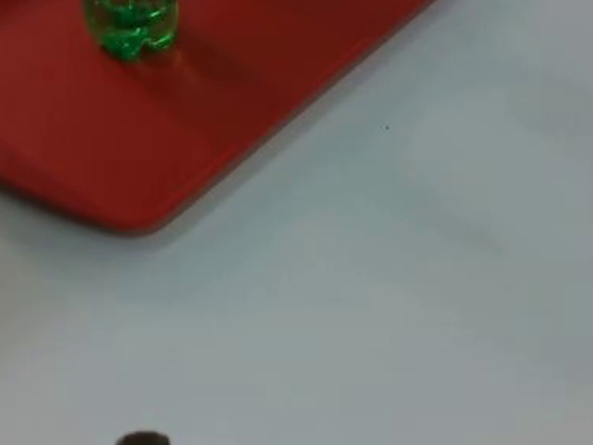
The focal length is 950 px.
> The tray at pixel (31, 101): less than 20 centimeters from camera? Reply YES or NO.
NO
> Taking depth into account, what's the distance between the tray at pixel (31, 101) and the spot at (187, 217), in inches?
Approximately 5.6 inches
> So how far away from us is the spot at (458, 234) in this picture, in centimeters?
Approximately 52.1 centimeters
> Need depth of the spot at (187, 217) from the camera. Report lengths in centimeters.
Approximately 52.5 centimeters
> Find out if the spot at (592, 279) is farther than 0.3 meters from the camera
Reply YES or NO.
YES
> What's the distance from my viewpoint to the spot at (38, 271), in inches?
Approximately 19.5 inches
